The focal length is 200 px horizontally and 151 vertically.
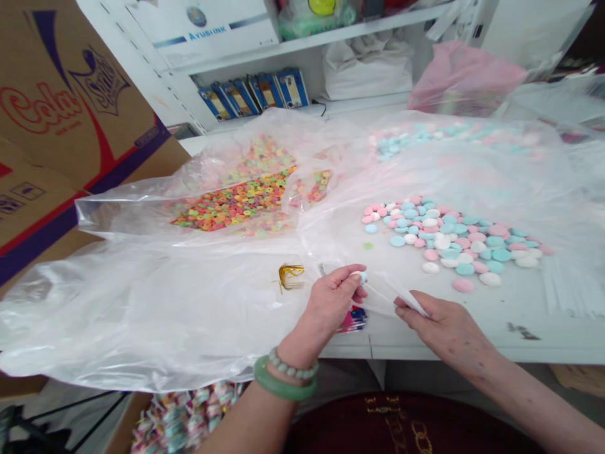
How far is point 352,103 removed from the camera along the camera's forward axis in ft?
3.122

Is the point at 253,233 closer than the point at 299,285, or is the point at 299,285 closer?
the point at 299,285

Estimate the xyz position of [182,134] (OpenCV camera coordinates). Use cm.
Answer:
(-70.9, -73.5, 129.5)

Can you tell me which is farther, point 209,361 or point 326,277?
point 209,361

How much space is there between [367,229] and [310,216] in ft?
0.443

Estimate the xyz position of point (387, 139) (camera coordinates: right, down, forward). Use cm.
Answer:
(20.8, -28.4, 47.7)

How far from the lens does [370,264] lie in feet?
1.185

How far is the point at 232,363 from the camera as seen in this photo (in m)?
0.305

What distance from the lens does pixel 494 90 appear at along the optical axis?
20.88 inches

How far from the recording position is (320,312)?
0.762 ft

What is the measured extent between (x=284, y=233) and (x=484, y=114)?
82.4 cm

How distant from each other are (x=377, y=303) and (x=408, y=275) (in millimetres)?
84

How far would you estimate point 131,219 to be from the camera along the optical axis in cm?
50.9

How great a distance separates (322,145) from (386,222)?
25.1cm

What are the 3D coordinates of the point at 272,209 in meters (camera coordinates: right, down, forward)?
(-0.074, -0.059, 0.527)

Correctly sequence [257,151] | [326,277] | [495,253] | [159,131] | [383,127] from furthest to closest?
[159,131]
[257,151]
[383,127]
[495,253]
[326,277]

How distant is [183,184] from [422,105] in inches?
31.45

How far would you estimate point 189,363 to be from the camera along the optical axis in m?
0.318

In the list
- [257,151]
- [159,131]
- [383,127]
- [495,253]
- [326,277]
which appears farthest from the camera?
[159,131]

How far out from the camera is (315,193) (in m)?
0.485

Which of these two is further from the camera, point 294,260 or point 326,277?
point 294,260

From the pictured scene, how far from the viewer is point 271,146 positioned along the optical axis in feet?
1.720

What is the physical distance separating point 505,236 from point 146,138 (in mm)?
932
